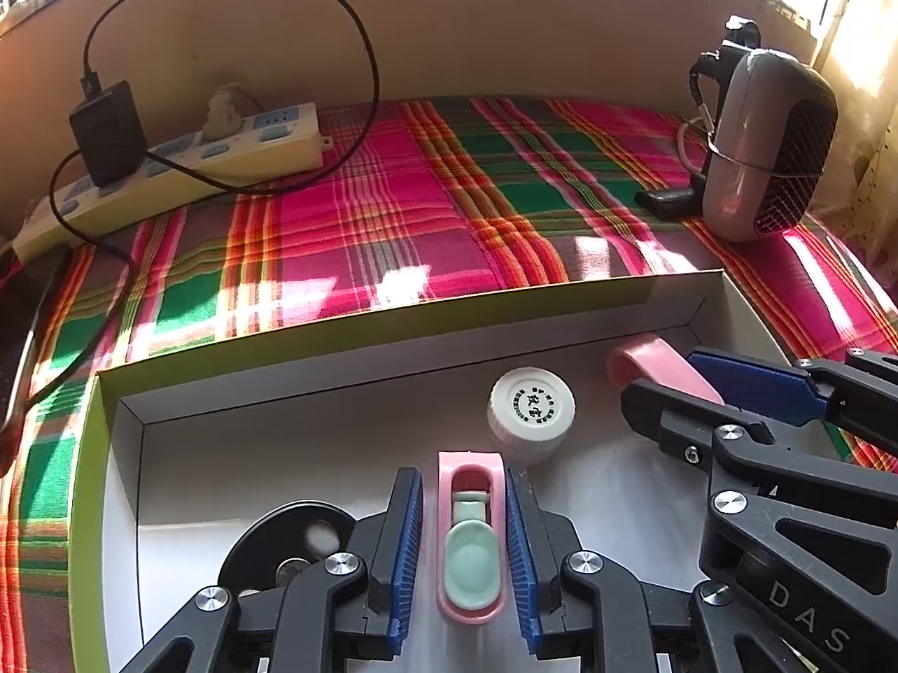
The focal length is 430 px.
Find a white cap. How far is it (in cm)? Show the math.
Position in the image: (531, 408)
Edges: (513, 369), (549, 455)
Span in pixels = √((549 − 513)² + (455 − 369)²) = 93 px
Actual span ≈ 2.9 cm
Depth = focal length × actual span ÷ span in pixels = 430 × 2.9 ÷ 93 = 13.4 cm
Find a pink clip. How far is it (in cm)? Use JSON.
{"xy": [465, 471], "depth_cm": 11.4}
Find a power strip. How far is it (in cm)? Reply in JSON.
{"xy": [278, 143], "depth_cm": 22.4}
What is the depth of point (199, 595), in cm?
6.4
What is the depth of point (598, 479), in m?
0.136
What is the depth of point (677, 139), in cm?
33.5
